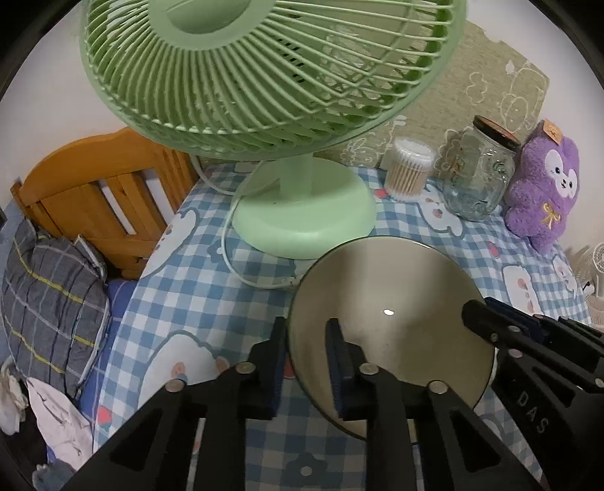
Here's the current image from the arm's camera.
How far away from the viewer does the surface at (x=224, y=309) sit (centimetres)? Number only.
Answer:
18.8
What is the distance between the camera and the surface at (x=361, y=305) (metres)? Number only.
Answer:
0.158
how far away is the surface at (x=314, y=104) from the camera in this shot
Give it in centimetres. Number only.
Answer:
8.7
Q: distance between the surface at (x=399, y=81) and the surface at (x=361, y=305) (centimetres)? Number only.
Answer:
14.1
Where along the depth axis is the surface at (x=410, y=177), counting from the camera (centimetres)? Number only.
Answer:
25.3
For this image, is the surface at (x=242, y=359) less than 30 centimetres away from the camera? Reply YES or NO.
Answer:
YES
